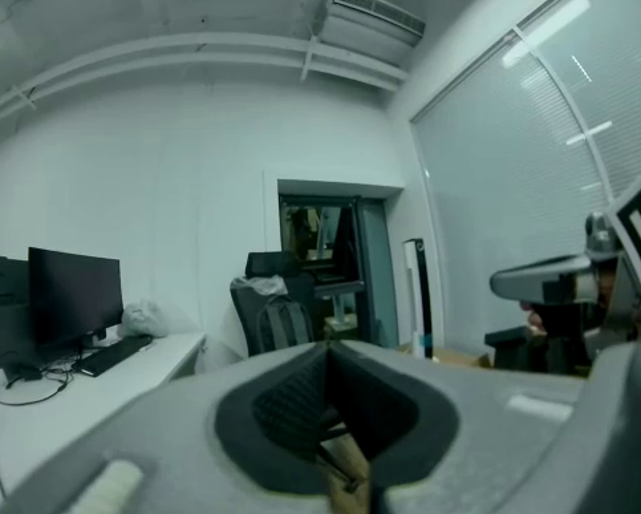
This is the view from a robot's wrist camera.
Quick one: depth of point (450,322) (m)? 1.40 metres
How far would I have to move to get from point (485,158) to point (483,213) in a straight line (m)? 0.36 metres
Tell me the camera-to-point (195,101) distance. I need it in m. 1.24 metres
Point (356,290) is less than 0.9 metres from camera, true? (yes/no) no
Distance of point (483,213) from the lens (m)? 1.09 metres
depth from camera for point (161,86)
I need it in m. 1.15 metres
